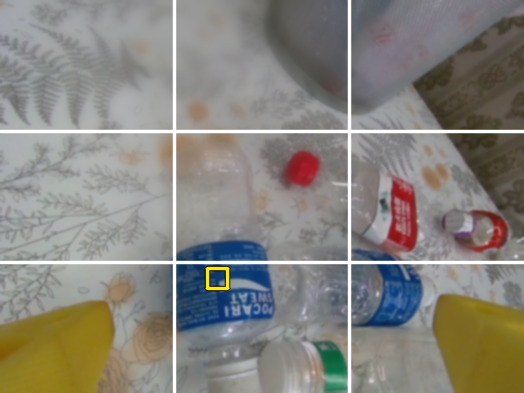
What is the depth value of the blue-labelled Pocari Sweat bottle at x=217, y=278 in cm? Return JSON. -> {"value_cm": 18.1}
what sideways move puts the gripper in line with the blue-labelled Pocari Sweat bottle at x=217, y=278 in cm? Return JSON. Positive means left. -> {"left_cm": 2.9}
